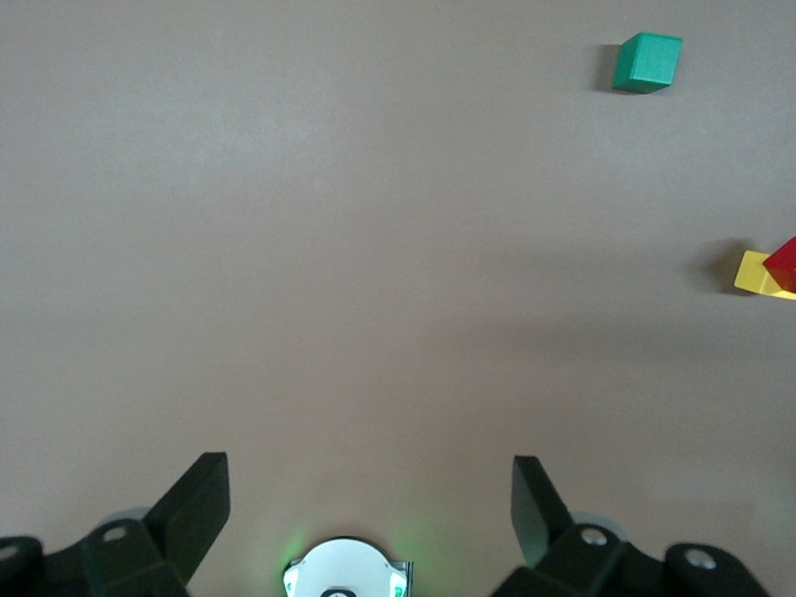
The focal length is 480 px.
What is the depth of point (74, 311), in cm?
65.0
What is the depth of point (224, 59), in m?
0.577
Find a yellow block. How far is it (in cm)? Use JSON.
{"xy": [759, 275], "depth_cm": 60.5}
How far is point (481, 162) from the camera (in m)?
0.602
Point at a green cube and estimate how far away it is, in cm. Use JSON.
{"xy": [646, 62], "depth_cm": 53.8}
